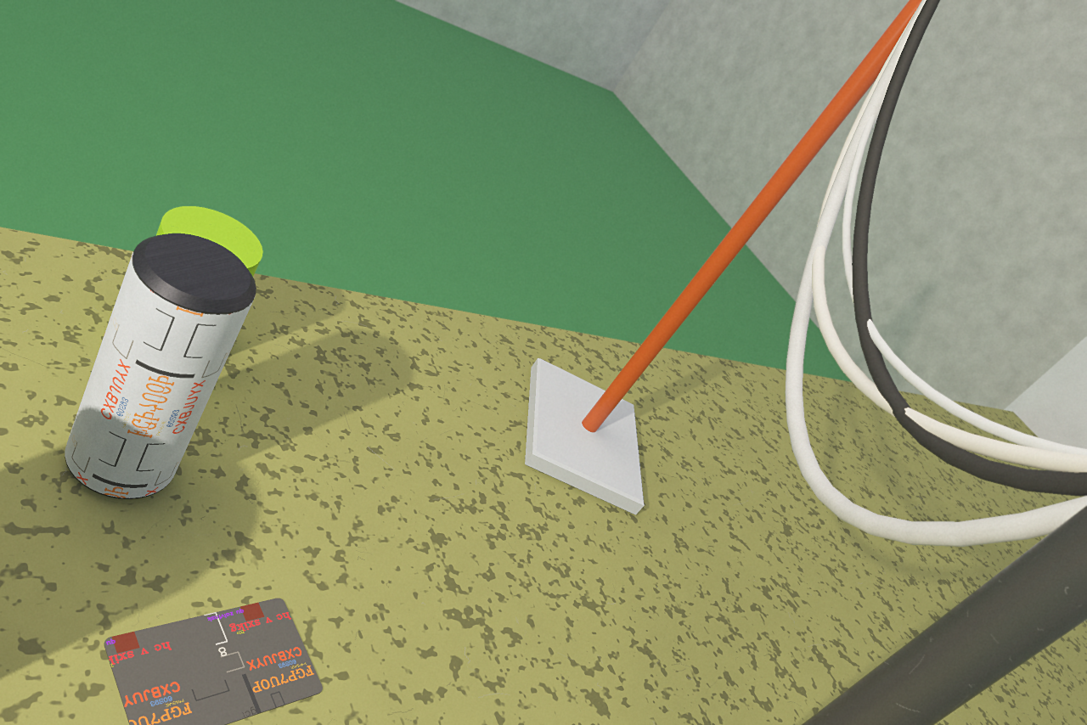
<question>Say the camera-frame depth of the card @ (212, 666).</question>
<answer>about 392 mm</answer>
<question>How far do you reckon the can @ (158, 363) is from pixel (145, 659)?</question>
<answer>about 130 mm</answer>
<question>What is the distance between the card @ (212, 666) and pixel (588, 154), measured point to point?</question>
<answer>about 3133 mm</answer>
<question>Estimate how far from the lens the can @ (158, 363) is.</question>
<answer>about 379 mm</answer>
